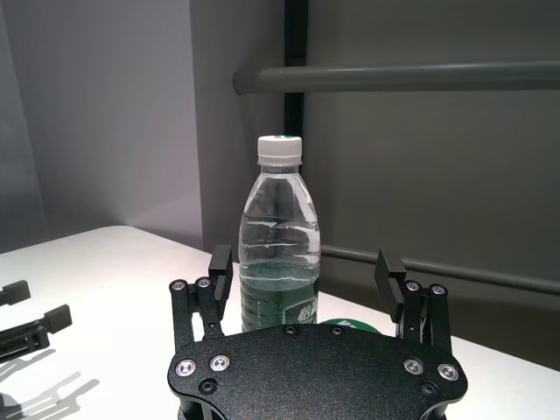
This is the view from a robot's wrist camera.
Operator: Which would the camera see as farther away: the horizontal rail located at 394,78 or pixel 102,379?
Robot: the horizontal rail located at 394,78
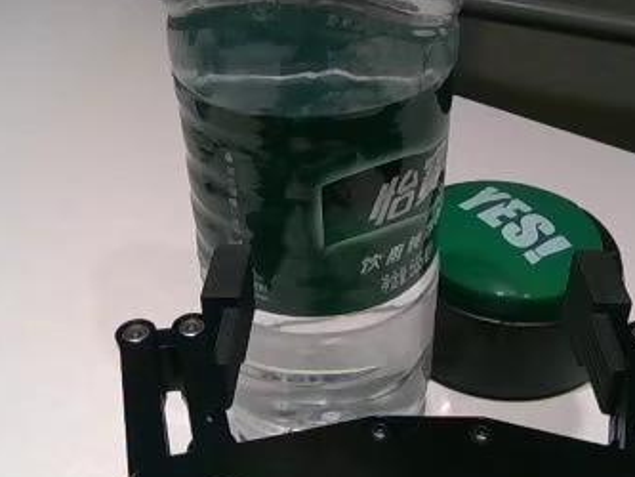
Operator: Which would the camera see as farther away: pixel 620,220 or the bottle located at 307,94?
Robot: pixel 620,220
